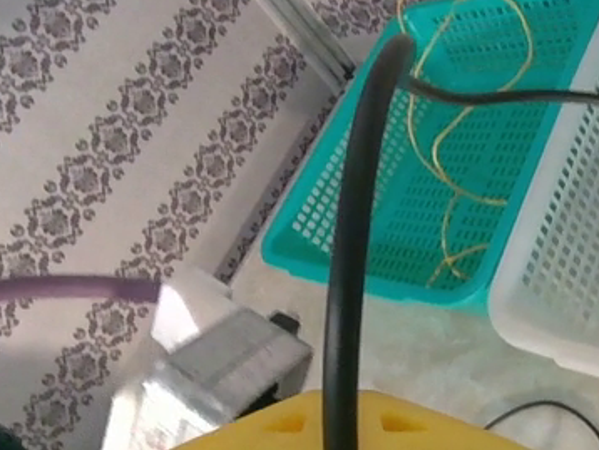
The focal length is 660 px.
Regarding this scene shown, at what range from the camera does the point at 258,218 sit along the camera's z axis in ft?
3.120

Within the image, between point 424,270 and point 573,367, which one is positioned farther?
point 424,270

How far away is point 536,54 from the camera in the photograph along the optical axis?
667 mm

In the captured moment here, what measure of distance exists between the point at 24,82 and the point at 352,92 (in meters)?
0.358

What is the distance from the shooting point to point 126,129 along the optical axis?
80.4cm

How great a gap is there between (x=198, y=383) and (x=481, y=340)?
0.460 m

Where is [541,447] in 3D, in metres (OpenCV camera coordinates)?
(0.178, 0.163, 0.486)

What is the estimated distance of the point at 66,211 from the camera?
2.530 feet

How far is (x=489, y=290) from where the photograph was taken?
1.505ft

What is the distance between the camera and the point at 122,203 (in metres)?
0.814

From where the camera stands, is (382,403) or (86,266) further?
(86,266)

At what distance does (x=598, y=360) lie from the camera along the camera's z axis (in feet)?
1.262

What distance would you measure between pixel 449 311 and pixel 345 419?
21.87 inches

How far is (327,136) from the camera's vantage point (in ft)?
2.271

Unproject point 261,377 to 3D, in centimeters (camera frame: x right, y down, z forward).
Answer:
(-0.8, 3.5, 15.5)

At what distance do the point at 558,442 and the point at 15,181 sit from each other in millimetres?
593

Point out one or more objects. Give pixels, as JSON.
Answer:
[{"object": "black cable", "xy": [360, 235]}]

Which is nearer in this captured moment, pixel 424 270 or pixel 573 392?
pixel 573 392
